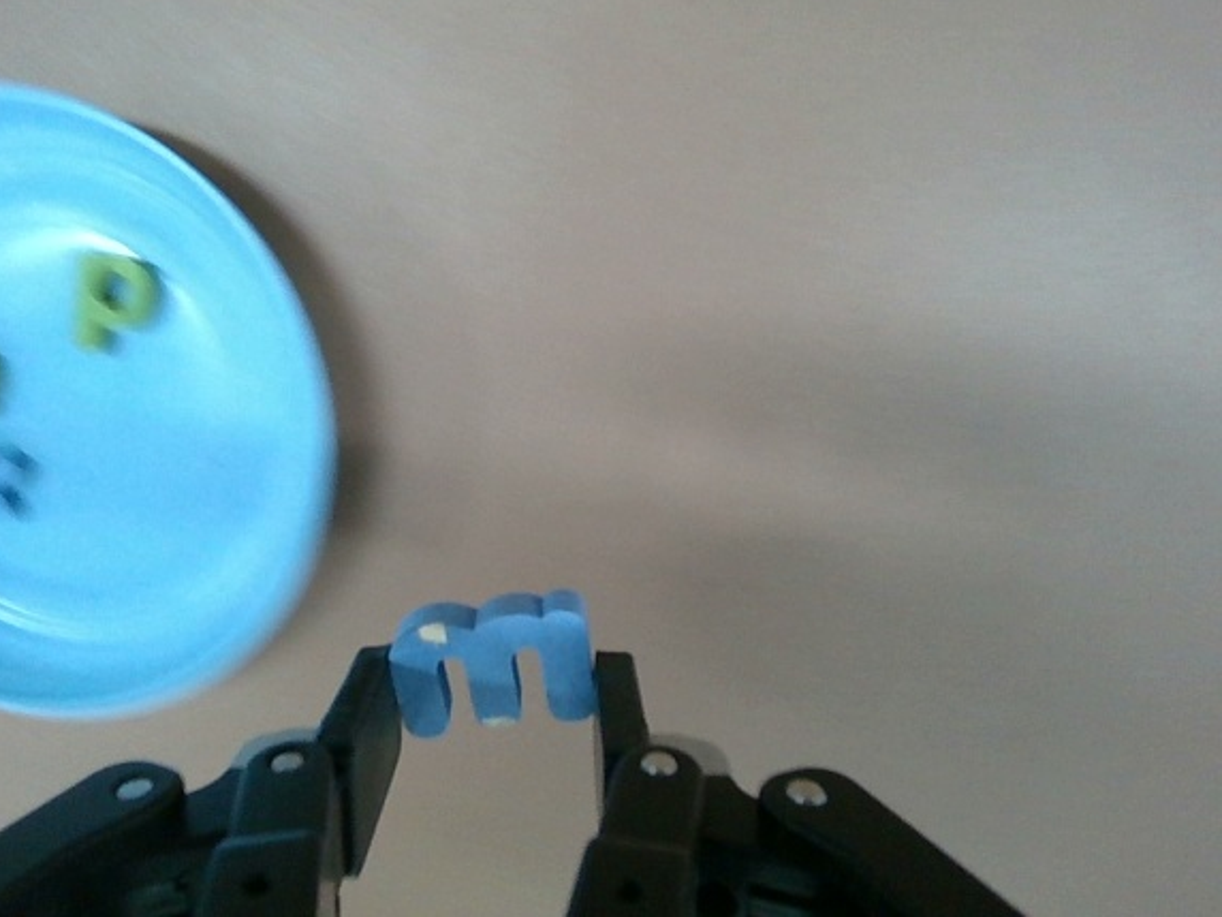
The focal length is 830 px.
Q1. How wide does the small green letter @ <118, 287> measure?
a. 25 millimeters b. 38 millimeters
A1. a

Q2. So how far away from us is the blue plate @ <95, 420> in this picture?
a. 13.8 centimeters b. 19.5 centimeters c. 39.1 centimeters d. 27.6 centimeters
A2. d

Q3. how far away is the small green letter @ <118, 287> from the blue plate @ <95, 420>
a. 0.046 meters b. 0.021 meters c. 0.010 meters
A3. a

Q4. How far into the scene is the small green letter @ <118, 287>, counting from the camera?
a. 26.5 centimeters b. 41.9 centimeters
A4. a

